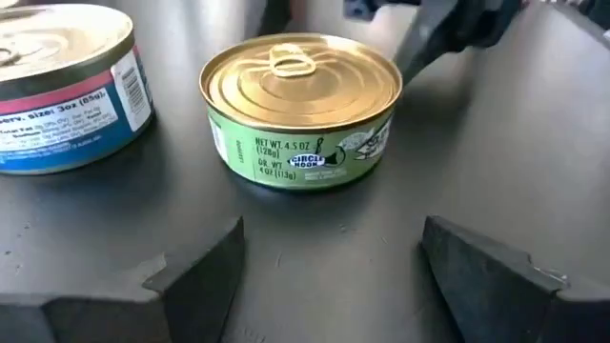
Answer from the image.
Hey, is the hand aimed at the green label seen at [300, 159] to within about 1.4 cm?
No
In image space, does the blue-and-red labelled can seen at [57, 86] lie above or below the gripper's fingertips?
In the camera image, the blue-and-red labelled can seen at [57, 86] is above the gripper's fingertips.
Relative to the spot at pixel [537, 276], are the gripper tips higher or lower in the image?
In the image, the gripper tips appear higher than the spot at pixel [537, 276].
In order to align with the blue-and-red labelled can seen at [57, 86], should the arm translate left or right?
Left, judging by the image.
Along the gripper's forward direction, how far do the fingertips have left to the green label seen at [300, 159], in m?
0.014 m along the approach axis.
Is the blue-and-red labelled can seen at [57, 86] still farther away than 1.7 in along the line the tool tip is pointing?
No
